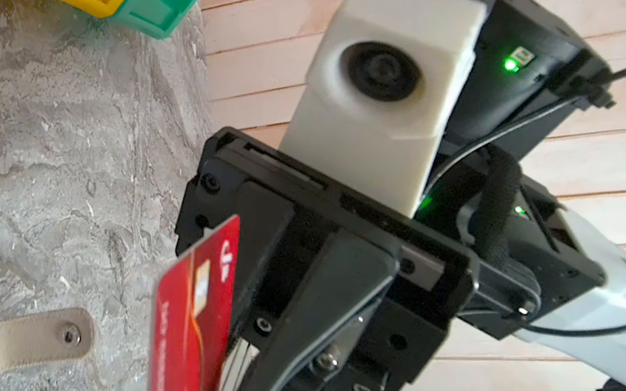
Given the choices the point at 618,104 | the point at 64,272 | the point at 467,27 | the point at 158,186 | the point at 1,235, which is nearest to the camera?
the point at 467,27

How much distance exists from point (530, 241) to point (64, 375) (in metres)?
0.248

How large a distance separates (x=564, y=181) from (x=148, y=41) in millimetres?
605

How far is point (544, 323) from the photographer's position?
31.2cm

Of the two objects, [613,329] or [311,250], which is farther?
[613,329]

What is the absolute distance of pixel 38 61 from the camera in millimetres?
249

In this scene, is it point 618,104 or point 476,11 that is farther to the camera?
point 618,104

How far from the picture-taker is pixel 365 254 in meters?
0.171

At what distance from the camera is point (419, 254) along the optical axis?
0.190 m

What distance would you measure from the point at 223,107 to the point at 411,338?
2.086ft

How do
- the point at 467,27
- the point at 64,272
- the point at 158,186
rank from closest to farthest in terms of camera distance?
the point at 467,27
the point at 64,272
the point at 158,186

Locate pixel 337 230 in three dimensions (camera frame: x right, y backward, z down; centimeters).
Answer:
(0.5, -17.5, 1.0)

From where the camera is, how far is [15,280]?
0.718 ft

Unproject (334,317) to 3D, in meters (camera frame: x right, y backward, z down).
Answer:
(0.004, -0.157, 0.033)

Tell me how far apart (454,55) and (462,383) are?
789 millimetres

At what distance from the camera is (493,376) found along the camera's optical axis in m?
0.849

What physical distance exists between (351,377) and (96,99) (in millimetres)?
240

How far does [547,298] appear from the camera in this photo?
30.1 cm

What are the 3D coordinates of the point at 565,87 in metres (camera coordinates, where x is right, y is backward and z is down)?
(0.092, -0.235, -0.041)

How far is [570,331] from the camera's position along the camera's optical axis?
1.047ft

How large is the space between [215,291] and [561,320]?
24.9 centimetres

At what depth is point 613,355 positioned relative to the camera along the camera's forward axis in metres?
0.342

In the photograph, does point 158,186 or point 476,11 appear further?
point 158,186
